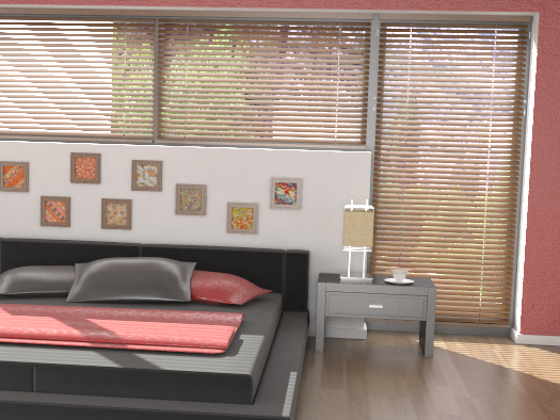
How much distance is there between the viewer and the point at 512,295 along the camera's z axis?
6352 millimetres

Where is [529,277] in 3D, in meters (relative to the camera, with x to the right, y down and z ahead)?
(1.60, 0.44, 6.13)

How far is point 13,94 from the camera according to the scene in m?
6.44

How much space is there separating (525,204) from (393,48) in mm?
1330

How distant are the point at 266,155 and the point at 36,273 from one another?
1.63 m

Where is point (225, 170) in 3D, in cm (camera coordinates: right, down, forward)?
(-35, -26, 610)

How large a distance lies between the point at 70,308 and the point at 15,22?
2417 millimetres

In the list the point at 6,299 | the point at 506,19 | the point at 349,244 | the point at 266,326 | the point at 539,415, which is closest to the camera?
the point at 539,415

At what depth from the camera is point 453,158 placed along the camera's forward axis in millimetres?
6341

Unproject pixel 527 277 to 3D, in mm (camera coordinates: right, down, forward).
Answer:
(1583, 436, 6132)

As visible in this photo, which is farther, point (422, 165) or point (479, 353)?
point (422, 165)

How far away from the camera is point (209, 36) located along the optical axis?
633 cm

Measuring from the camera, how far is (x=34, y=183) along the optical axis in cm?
618

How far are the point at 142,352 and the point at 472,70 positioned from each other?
316cm

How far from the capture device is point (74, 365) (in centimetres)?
389

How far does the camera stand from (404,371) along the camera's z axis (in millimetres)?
5293

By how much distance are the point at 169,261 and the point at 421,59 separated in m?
2.15

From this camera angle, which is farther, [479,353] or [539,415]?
[479,353]

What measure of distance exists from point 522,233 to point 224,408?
3.11 metres

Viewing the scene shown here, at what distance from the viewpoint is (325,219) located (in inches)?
239

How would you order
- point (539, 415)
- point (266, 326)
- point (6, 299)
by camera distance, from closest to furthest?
point (539, 415) < point (266, 326) < point (6, 299)

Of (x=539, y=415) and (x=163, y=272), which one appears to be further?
(x=163, y=272)

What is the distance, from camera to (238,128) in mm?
6349
